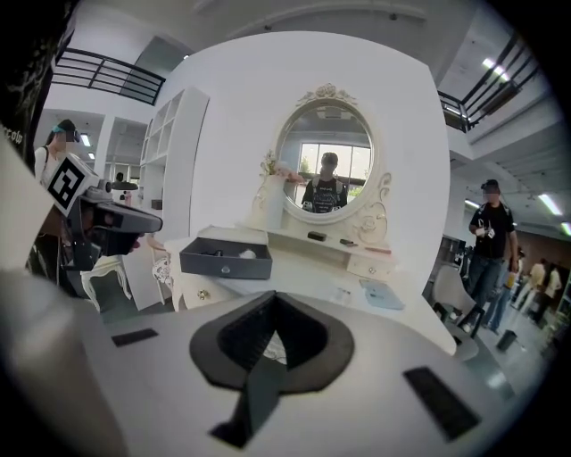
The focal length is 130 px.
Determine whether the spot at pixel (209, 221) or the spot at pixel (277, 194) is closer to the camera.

That would be the spot at pixel (277, 194).

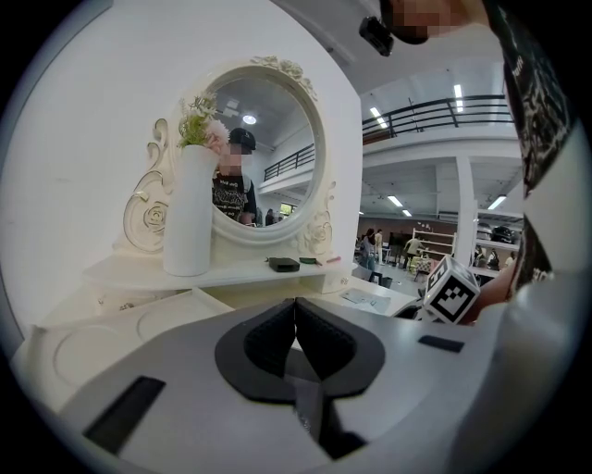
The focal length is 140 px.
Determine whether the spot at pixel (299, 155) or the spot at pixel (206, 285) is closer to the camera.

That would be the spot at pixel (206, 285).

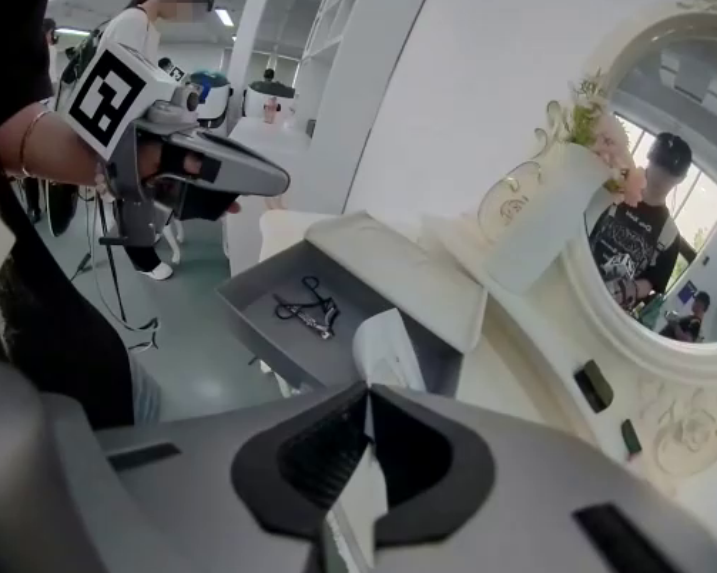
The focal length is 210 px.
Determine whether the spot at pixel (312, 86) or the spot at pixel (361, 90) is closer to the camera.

That would be the spot at pixel (361, 90).

